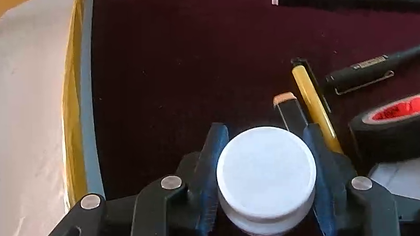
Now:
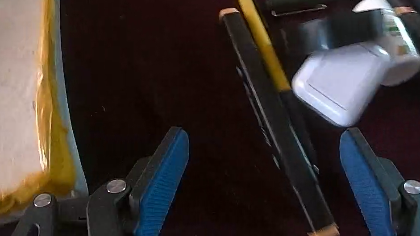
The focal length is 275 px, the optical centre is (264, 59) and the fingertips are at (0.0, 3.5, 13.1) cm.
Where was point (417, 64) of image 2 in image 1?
out of view
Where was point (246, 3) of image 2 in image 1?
[303, 82]
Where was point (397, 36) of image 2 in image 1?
out of view
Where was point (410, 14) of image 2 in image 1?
out of view
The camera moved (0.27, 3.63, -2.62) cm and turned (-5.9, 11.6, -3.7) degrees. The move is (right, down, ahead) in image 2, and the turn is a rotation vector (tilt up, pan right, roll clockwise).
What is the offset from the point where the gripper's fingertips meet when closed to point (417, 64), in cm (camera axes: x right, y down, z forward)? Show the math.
In image 1: out of view, so can't triangulate
Estimated depth ≈ 15.7 cm
Right of the camera ≈ 9.8 cm
Down from the camera ≈ 0.3 cm
From the fingertips = (right, down, depth) - fingertips = (9.8, 0.3, 15.7) - (0.0, 3.5, 13.1) = (9.8, -3.2, 2.6) cm
Between the fingers? no
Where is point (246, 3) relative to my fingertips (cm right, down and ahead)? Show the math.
In image 1: (303, 82)
Lens distortion: small
Without the rotation = (303, 82) rotated by (5.9, -11.6, 3.7) degrees = (246, 54)
Parallax in y = 54 - 3 = 51 px
Pixels from centre = 54 - 59 = -5 px
Depth = (focal length × move down - pixels from centre × move ahead) / parallax = (275 × 3.63 - (-5) × (-2.62)) / 51 = (998.25 - 13.1) / 51 = 985.15 / 51 = 19.3 cm
Right of the camera = (x - centre x) × depth / focal length = (246 - 264) × 19.3 / 275 = -1.3 cm
Down from the camera = (y - centre y) × depth / focal length = (3 - 59) × 19.3 / 275 = -3.9 cm
From the fingertips = (right, down, depth) - fingertips = (-1.3, -3.9, 19.3) - (0.0, 3.5, 13.1) = (-1.3, -7.4, 6.2) cm
Between the fingers? no
